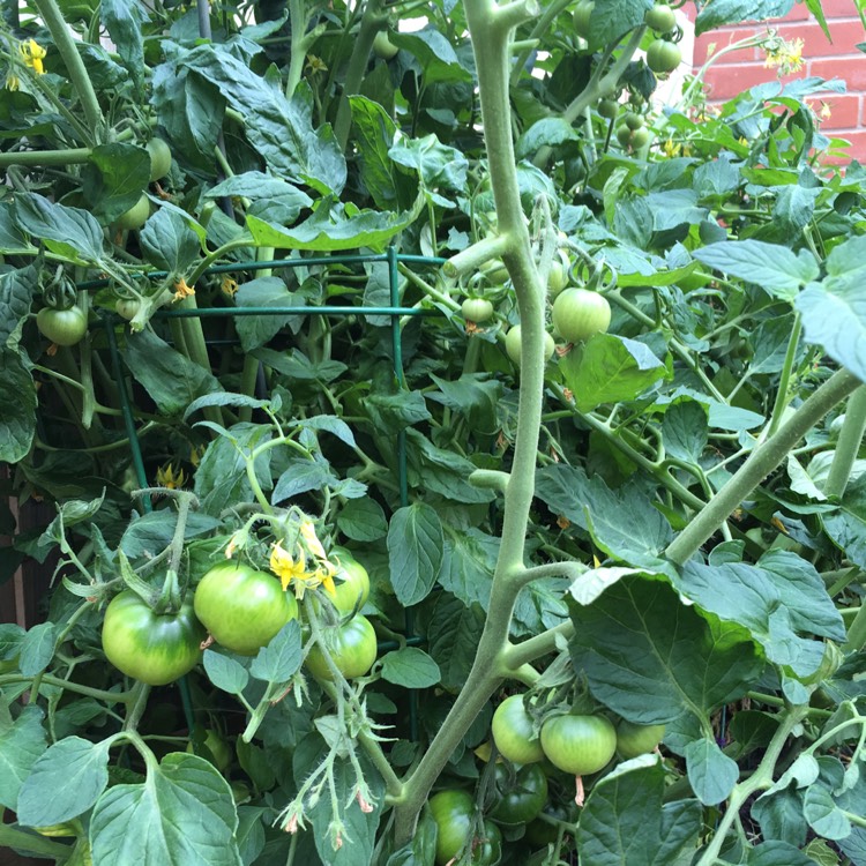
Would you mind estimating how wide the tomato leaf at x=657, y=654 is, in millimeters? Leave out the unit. 113
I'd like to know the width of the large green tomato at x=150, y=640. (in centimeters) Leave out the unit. 6.4
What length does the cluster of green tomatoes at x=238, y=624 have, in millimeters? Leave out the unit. 163
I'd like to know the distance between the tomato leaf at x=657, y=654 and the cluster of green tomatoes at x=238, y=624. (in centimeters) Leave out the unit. 25.7
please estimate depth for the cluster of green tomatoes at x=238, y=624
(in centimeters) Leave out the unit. 69.1
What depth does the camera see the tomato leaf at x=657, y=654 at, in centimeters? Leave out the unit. 70.5
